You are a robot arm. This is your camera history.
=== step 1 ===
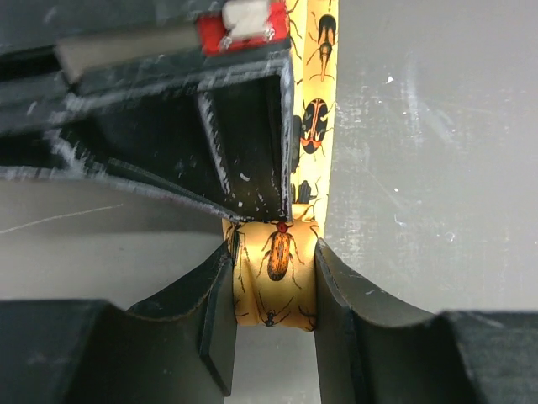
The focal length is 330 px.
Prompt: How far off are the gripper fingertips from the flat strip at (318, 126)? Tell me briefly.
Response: 2.3 inches away.

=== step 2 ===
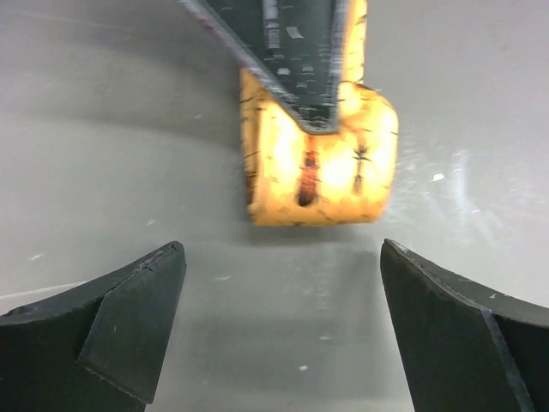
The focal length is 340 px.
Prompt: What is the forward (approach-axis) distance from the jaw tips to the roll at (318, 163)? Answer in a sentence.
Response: It's 0.4 inches.

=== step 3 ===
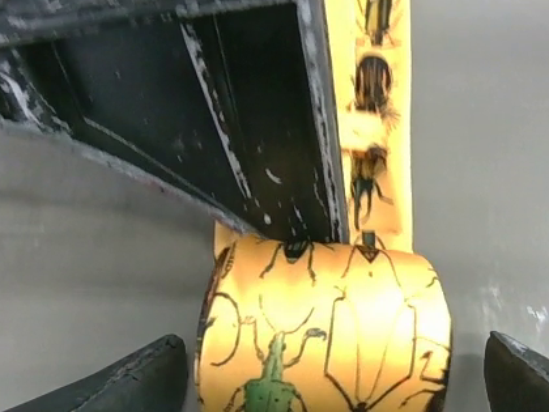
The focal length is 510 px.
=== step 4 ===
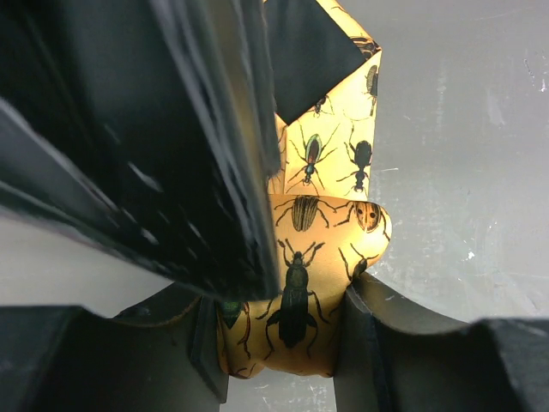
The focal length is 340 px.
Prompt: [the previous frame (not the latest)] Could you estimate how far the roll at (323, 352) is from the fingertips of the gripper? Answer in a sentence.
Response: The fingertips are 1.4 inches from the roll at (323, 352).

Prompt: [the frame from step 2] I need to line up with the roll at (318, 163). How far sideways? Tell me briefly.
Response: Best guess: 0.5 inches to the right.

